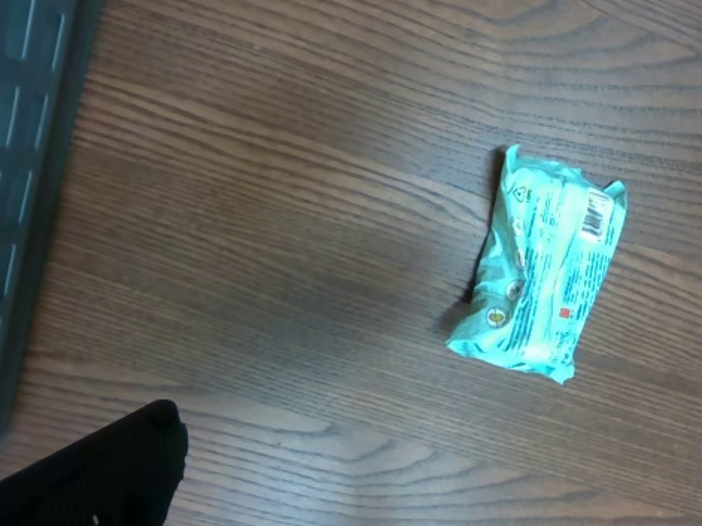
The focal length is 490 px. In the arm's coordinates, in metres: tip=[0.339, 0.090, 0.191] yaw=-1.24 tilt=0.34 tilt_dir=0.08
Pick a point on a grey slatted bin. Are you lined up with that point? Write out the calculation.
Grey slatted bin: pixel (20, 32)
Going straight down, the gripper lands at: (393, 274)
Offset right in the image: about -0.149 m
Offset up in the image: about 0.110 m
Image right, in the arm's axes = (cos(yaw), sin(yaw)) = (cos(-1.24), sin(-1.24)) = (0.325, -0.946)
Image up, in the arm's axes = (-sin(yaw), cos(yaw)) = (0.946, 0.325)
Move = offset right * image right + offset up * image up = -0.149 * (0.325, -0.946) + 0.110 * (0.946, 0.325) = (0.056, 0.177) m
New position = tip + move = (0.339, 0.090) + (0.056, 0.177) = (0.395, 0.267) m
Distance to move = sqrt(0.056^2 + 0.177^2) = 0.186 m
Lined up (within 0.02 m)? 0.186 >= 0.02, so no
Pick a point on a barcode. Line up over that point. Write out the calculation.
Barcode: pixel (598, 200)
Going straight down, the gripper lands at: (393, 274)
Offset right in the image: about 0.115 m
Offset up in the image: about 0.045 m
Image right, in the arm's axes = (cos(yaw), sin(yaw)) = (cos(-1.24), sin(-1.24)) = (0.325, -0.946)
Image up, in the arm's axes = (-sin(yaw), cos(yaw)) = (0.946, 0.325)
Move = offset right * image right + offset up * image up = 0.115 * (0.325, -0.946) + 0.045 * (0.946, 0.325) = (0.080, -0.094) m
New position = tip + move = (0.339, 0.090) + (0.080, -0.094) = (0.419, -0.004) m
Distance to move = sqrt(0.080^2 + (-0.094)^2) = 0.123 m
Lined up before moving (within 0.02 m)? 0.123 >= 0.02, so no
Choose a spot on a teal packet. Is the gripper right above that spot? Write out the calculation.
Teal packet: pixel (559, 215)
Going straight down, the gripper lands at: (393, 274)
Offset right in the image: about 0.091 m
Offset up in the image: about 0.037 m
Image right, in the arm's axes = (cos(yaw), sin(yaw)) = (cos(-1.24), sin(-1.24)) = (0.325, -0.946)
Image up, in the arm's axes = (-sin(yaw), cos(yaw)) = (0.946, 0.325)
Move = offset right * image right + offset up * image up = 0.091 * (0.325, -0.946) + 0.037 * (0.946, 0.325) = (0.065, -0.074) m
New position = tip + move = (0.339, 0.090) + (0.065, -0.074) = (0.404, 0.016) m
Distance to move = sqrt(0.065^2 + (-0.074)^2) = 0.098 m
Lined up (within 0.02 m)? 0.098 >= 0.02, so no
